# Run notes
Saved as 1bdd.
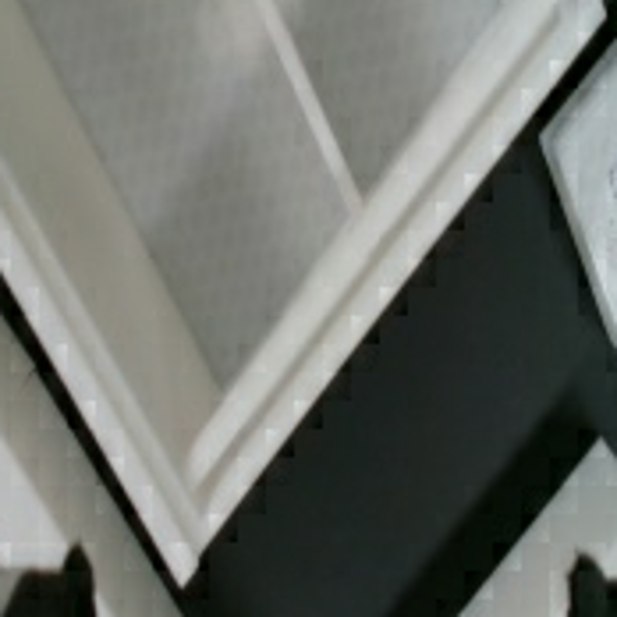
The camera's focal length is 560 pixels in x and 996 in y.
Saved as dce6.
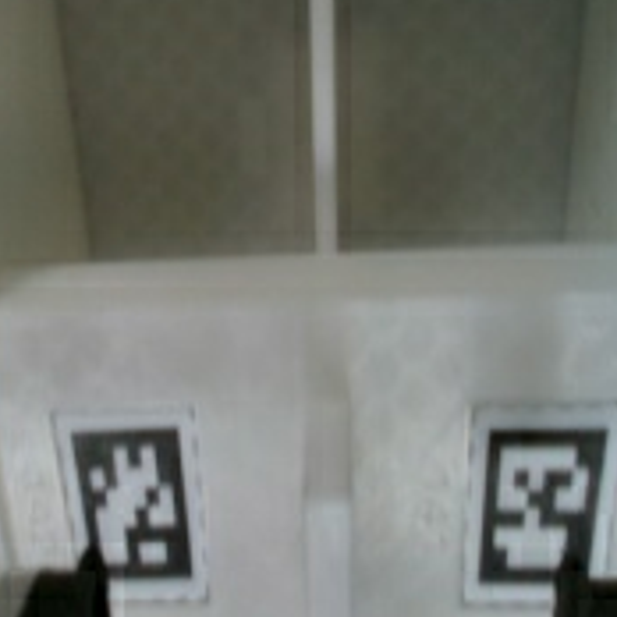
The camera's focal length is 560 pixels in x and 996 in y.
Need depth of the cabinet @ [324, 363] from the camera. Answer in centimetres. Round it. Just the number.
9
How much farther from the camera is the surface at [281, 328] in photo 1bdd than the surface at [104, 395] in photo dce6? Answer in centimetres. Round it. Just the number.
6
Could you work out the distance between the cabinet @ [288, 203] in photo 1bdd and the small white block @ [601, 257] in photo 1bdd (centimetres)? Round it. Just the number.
11
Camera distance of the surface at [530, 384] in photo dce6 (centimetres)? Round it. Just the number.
9
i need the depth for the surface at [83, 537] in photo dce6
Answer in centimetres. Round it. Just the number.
10
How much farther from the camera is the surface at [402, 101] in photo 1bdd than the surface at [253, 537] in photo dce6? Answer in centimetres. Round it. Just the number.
9
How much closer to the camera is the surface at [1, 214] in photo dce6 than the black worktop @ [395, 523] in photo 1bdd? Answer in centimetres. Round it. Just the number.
11
